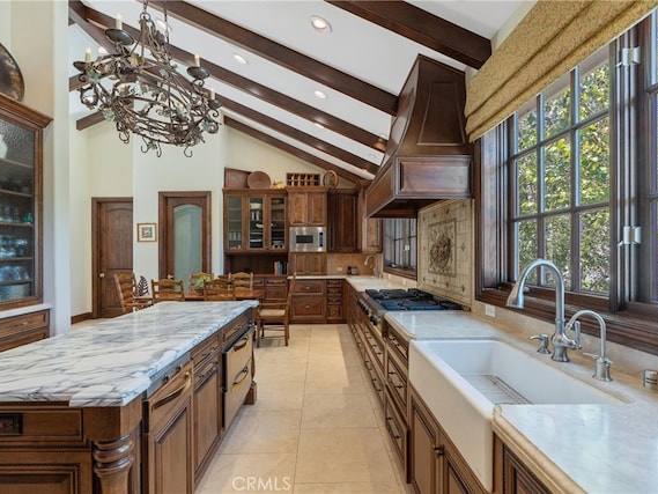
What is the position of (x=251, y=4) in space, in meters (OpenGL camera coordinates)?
(-0.63, 1.97, -2.61)

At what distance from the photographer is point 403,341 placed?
183 centimetres

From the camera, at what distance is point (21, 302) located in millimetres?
2556

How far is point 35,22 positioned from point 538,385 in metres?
4.43

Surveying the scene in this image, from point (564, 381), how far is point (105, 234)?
7.23 m

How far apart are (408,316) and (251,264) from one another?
467cm

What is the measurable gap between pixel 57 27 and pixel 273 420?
12.4ft

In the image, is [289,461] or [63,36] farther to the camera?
[63,36]

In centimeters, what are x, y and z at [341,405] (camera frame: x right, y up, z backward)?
(11, -136, -275)

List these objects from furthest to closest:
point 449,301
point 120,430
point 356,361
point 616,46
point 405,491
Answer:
point 356,361, point 449,301, point 405,491, point 616,46, point 120,430

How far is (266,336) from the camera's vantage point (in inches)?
197

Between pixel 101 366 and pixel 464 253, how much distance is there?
231 centimetres

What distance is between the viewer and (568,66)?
129 cm

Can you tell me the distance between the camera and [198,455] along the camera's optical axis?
5.54 feet

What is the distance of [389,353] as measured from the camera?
86.0 inches

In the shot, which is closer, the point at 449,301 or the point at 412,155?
the point at 412,155

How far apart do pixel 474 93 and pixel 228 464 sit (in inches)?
111

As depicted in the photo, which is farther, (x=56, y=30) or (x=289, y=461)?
(x=56, y=30)

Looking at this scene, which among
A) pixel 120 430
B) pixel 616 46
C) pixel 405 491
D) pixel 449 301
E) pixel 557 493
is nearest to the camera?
pixel 557 493

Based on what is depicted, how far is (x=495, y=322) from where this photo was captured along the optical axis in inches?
79.1

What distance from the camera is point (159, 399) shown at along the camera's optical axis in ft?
4.01

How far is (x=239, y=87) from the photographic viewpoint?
4219mm

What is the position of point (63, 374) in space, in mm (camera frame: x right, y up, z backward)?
(-894, -428, -1094)
